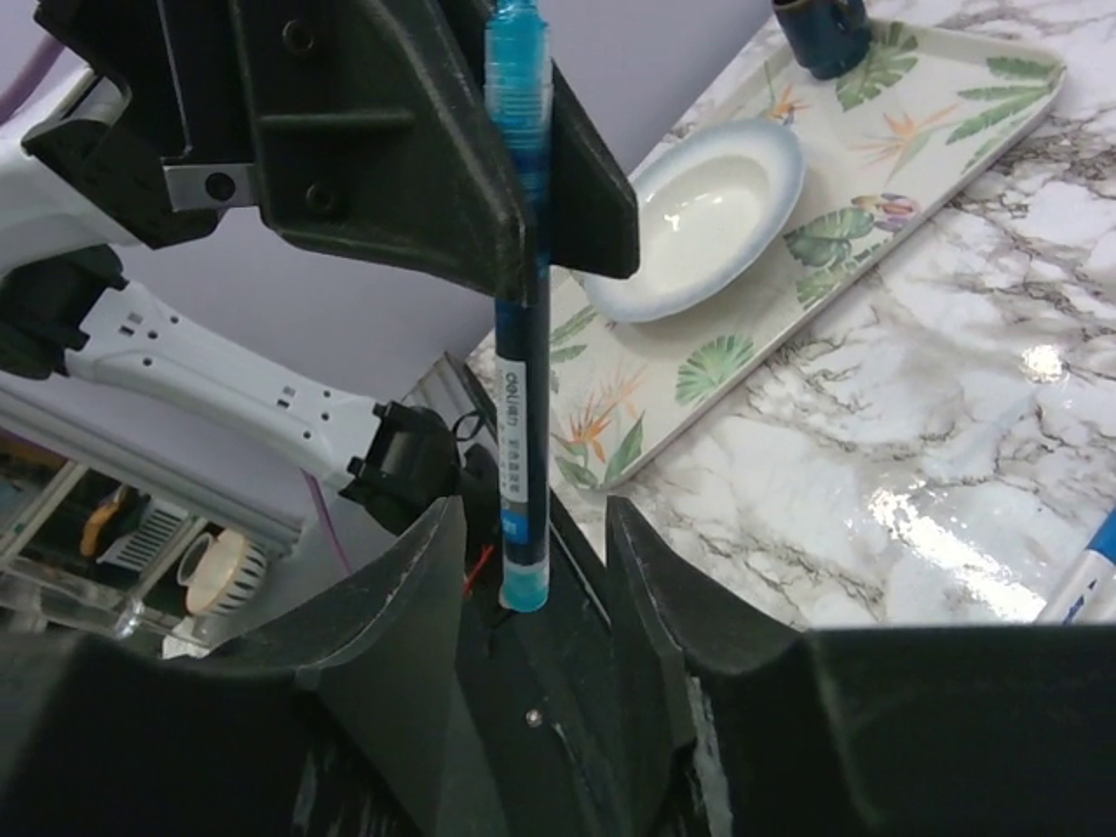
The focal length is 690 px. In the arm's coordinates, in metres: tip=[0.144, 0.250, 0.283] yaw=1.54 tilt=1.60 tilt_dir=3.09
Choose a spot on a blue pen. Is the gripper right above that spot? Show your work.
Blue pen: pixel (517, 39)
Spot straight below the gripper: (927, 777)
Error right in the image ≈ 0.053 m, after correcting for the viewing angle (in raw pixels, the point is left of the landing spot)
Error up in the image ≈ 0.031 m
Image right, in the arm's axes = (cos(yaw), sin(yaw)) = (cos(1.54), sin(1.54)) = (0.031, 1.000)
Image up, in the arm's axes = (-sin(yaw), cos(yaw)) = (-1.000, 0.031)
Move = error right × image right + error up × image up = 0.053 × (0.031, 1.000) + 0.031 × (-1.000, 0.031) = (-0.029, 0.054) m
Goal = tip + move = (0.144, 0.250) + (-0.029, 0.054) = (0.115, 0.304) m
Distance to move = √((-0.029)² + 0.054²) = 0.061 m
Lined up (within 0.02 m)? 0.061 ≥ 0.02, so no
